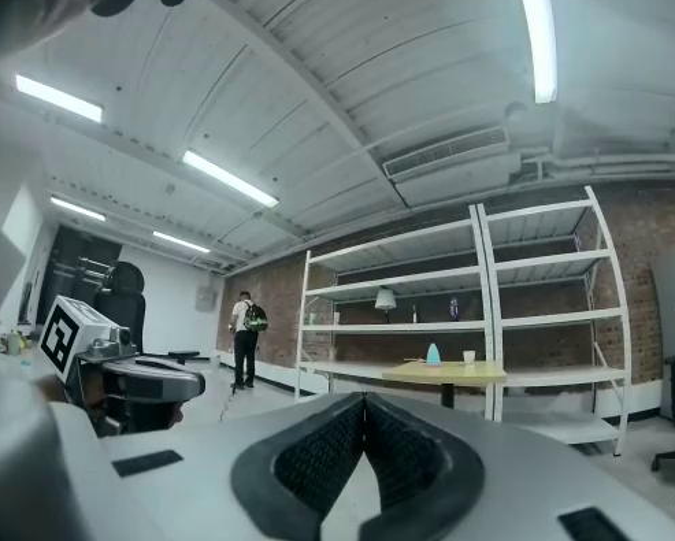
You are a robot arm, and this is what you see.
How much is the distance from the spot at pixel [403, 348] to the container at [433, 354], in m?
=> 1.155
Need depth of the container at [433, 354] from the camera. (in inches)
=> 42.4
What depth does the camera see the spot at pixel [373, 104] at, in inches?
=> 64.2
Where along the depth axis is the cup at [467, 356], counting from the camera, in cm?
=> 98.4
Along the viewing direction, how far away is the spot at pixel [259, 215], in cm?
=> 291.4
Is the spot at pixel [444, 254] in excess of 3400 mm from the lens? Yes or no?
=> No.
